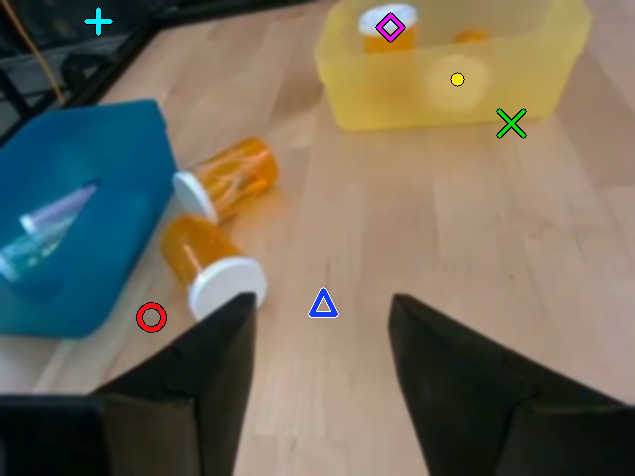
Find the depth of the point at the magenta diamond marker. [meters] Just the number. 0.35
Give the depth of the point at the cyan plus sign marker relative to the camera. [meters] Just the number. 3.14
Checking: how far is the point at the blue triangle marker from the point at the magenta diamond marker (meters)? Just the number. 0.23
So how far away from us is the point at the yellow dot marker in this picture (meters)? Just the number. 0.32
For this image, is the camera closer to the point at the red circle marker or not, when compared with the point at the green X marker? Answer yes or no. Yes
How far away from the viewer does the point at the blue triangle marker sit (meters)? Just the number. 0.25
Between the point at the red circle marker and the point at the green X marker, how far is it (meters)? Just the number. 0.30
